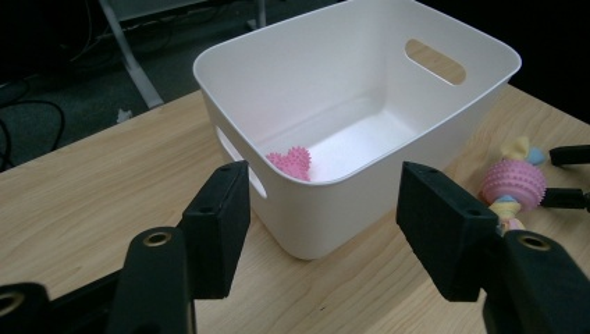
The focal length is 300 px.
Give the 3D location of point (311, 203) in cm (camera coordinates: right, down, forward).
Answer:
(1.1, 2.4, 19.7)

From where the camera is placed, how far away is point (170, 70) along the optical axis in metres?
1.547

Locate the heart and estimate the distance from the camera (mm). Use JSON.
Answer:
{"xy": [292, 163], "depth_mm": 335}

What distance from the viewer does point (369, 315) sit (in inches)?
10.69

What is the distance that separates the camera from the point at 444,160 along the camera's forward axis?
0.320 metres

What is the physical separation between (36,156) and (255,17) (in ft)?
4.619

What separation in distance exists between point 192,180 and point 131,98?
129.4 cm

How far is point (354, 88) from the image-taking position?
42.5 cm

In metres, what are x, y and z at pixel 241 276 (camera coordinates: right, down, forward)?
(-0.050, 0.106, 0.290)

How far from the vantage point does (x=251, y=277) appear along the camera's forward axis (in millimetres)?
289

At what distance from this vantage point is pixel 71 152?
377 mm

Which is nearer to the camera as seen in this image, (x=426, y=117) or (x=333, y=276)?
(x=333, y=276)

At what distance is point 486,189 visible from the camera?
0.327 meters

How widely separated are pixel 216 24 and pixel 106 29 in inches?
23.85

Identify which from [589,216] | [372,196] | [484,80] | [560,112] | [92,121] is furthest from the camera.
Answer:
[92,121]

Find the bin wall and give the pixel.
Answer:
(452, 139)

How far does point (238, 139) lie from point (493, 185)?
27.4cm

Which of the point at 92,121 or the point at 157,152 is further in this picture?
the point at 92,121

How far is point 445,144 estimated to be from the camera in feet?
0.871
